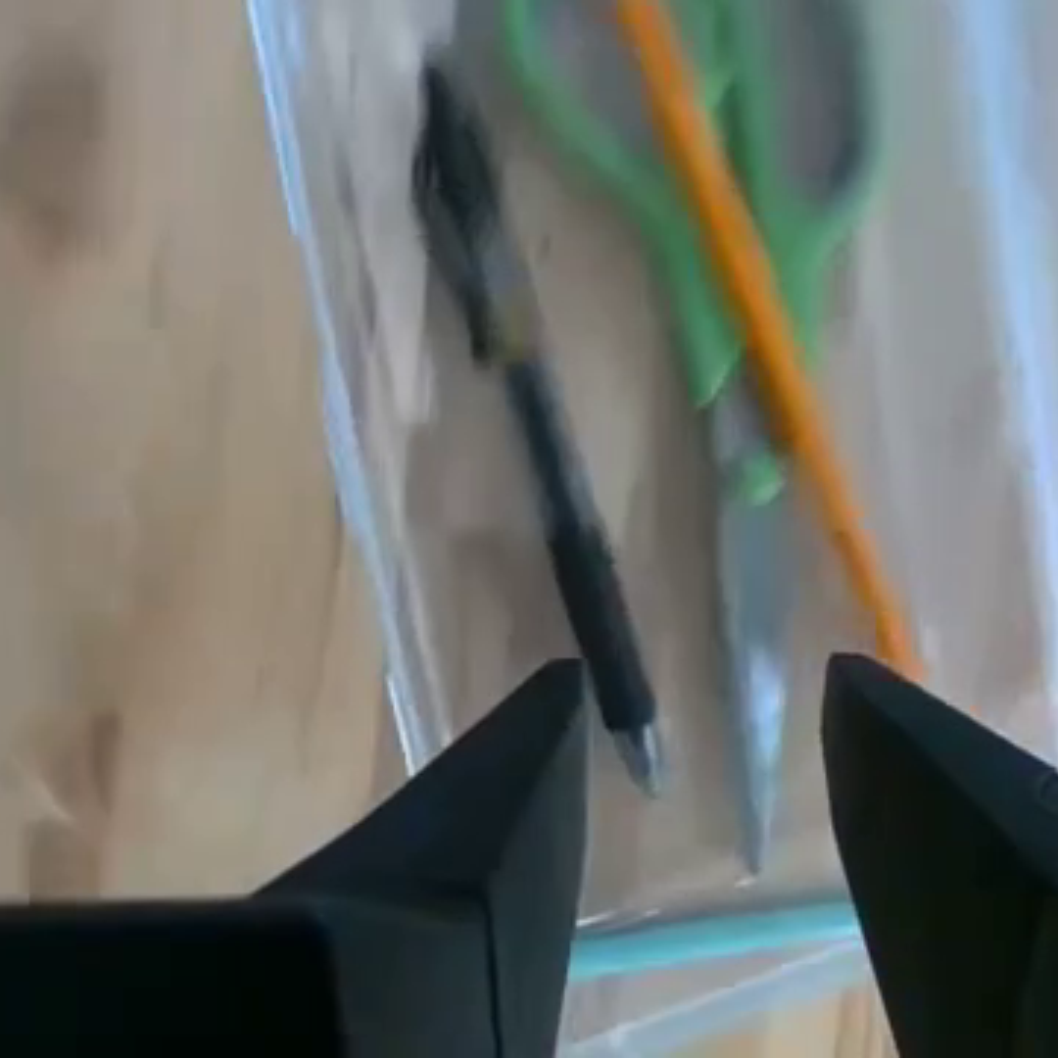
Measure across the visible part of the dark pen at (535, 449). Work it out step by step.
True size ≈ 14.0 cm
Endpoints: (423, 82), (636, 779)
Size in the image = √((636 - 423)² + (779 - 82)²) = 729 px
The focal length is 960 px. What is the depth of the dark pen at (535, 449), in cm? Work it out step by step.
Distance from the camera = focal length · true size / size in the image = 960 · 14.0 / 729 = 18.4 cm
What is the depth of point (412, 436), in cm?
17.9
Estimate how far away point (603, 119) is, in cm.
17.9
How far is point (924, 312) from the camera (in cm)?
20.8
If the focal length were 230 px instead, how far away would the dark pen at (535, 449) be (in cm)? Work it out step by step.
Distance from the camera = focal length · true size / size in the image = 230 · 14.0 / 729 = 4.4 cm
